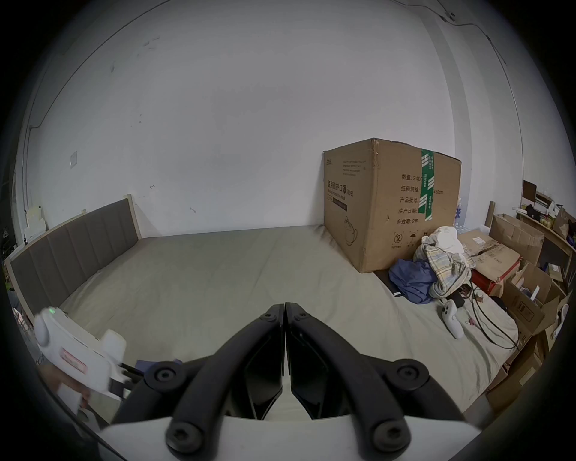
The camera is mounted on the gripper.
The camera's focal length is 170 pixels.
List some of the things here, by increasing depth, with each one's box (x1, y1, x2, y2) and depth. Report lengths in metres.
- blue cloth: [388, 260, 438, 304]; 0.459 m
- large brown cardboard box: [324, 139, 461, 273]; 0.518 m

